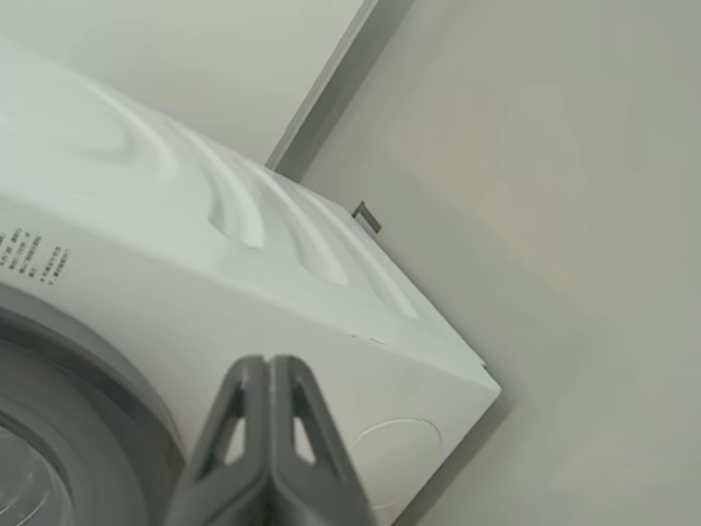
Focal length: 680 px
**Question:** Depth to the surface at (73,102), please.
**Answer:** Approx. 667 mm

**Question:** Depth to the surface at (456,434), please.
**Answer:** Approx. 608 mm

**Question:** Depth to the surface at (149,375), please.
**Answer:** Approx. 470 mm

